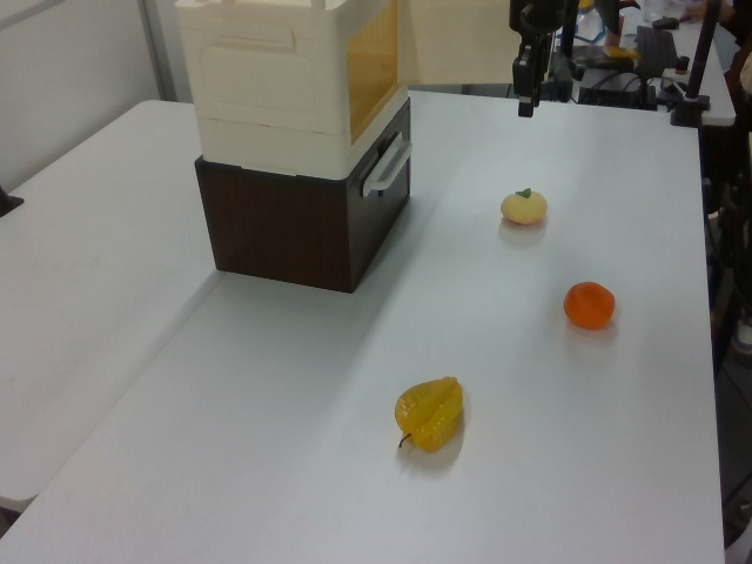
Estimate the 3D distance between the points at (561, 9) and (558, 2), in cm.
1.3
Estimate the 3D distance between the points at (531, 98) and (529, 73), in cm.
6.5
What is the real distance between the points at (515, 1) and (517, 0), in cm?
0.6
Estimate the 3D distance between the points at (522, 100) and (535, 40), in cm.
9.3
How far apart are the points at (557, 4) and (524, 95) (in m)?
0.135
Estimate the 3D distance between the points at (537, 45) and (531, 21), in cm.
3.6
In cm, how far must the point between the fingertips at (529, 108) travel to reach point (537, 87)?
3.4
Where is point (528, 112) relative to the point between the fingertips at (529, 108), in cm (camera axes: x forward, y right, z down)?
-3.2, -0.9, 1.3
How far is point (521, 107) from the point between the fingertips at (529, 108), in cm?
3.7
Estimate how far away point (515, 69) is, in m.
1.004
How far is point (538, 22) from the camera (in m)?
0.980
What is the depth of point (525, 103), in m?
1.061
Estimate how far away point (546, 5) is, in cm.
96.5
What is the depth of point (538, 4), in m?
0.965
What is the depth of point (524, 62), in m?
0.992
